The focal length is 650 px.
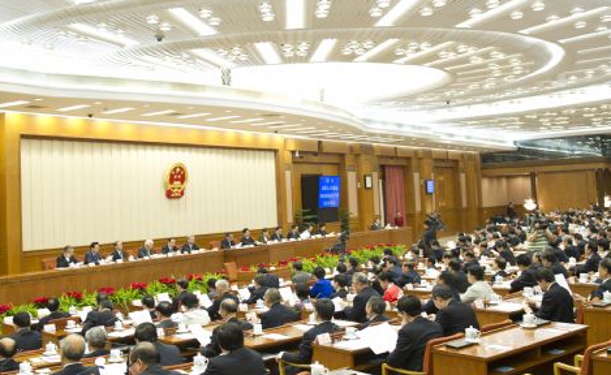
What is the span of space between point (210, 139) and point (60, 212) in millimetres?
5208

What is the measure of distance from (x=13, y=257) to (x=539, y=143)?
28.6 metres

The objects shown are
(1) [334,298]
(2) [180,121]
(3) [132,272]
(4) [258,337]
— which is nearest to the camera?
(4) [258,337]

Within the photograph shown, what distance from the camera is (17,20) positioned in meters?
8.96

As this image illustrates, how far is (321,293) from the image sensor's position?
31.1 ft

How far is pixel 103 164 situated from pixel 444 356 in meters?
13.2

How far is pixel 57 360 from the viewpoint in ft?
20.4

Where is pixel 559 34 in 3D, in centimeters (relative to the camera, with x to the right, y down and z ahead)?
(421, -254, 1062)

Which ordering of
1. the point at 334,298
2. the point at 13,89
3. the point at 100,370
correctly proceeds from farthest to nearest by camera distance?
the point at 13,89 → the point at 334,298 → the point at 100,370

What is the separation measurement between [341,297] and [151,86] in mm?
6432

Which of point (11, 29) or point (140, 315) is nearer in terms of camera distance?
point (140, 315)

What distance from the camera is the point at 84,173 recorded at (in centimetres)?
1616

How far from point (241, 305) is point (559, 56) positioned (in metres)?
8.18

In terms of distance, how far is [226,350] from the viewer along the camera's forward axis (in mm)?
4793

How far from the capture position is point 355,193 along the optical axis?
25.2 m

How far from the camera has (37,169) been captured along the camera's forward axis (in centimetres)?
1493

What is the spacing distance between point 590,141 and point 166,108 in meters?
27.3

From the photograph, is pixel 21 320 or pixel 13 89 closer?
pixel 21 320

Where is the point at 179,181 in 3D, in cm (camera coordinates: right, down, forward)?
(-360, -17, 1847)

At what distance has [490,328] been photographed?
592cm

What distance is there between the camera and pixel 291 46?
11.2 meters

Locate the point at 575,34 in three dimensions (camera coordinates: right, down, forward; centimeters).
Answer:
(450, -255, 1069)

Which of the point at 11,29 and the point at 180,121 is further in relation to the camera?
the point at 180,121
